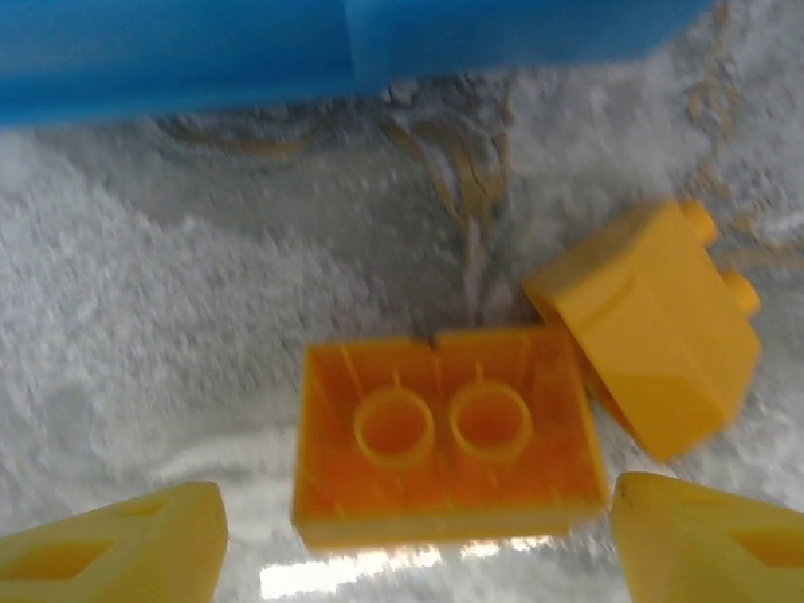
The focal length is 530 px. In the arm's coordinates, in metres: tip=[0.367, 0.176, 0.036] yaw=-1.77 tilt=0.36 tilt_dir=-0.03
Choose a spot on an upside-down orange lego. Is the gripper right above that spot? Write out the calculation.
Upside-down orange lego: at (444, 445)
Spot straight below the gripper: (418, 502)
Gap right in the picture ≈ 0.005 m
Gap up in the picture ≈ 0.012 m
Picture right, in the arm's axes = (cos(yaw), sin(yaw)) = (cos(-1.77), sin(-1.77)) = (-0.198, -0.980)
Picture up, in the arm's axes = (-sin(yaw), cos(yaw)) = (0.980, -0.198)
Move = gap right × picture right + gap up × picture up = 0.005 × (-0.198, -0.980) + 0.012 × (0.980, -0.198) = (0.011, -0.007) m
New position = tip + move = (0.367, 0.176) + (0.011, -0.007) = (0.378, 0.169) m
Distance to move = √(0.011² + (-0.007)²) = 0.013 m
Lined up (within 0.02 m)? 0.013 < 0.02, so yes
